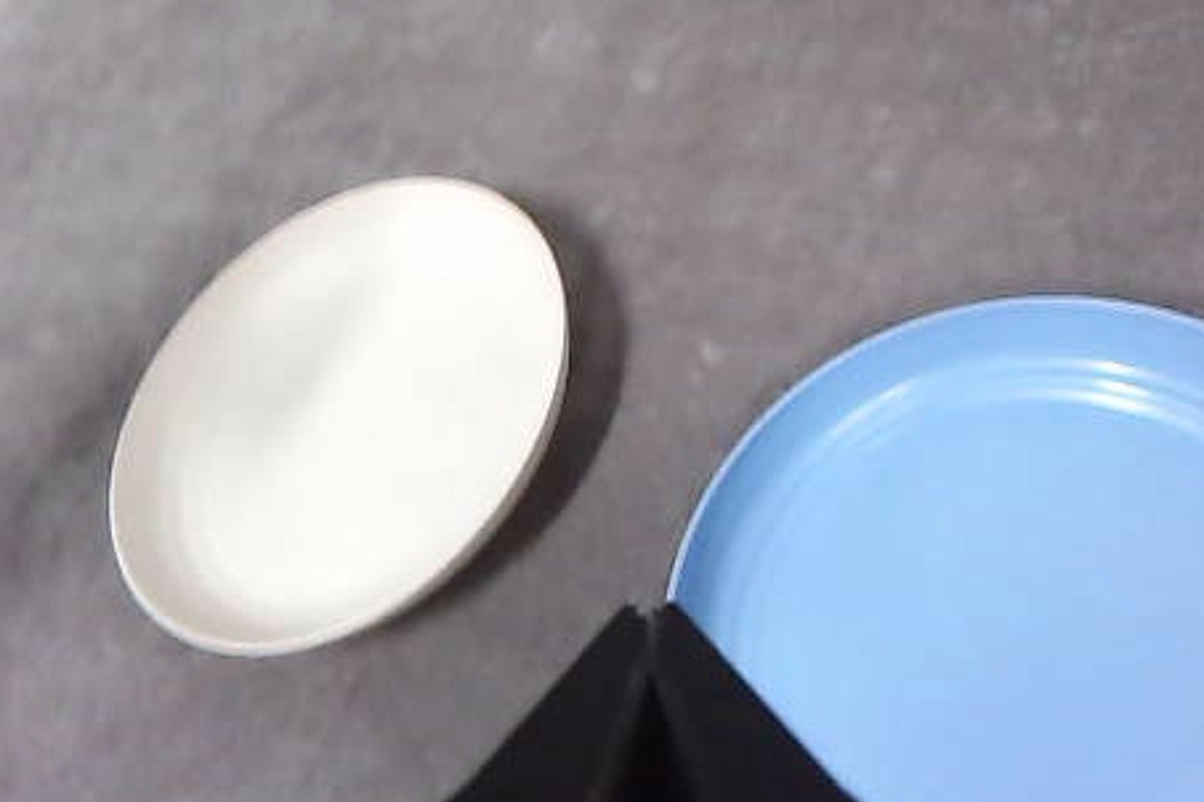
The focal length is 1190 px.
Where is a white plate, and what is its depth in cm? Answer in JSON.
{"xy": [344, 412], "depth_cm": 46.8}
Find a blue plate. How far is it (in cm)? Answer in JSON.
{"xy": [1088, 588], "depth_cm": 32.9}
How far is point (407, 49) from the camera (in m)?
0.58
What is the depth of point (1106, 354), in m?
0.35
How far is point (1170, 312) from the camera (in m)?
0.34
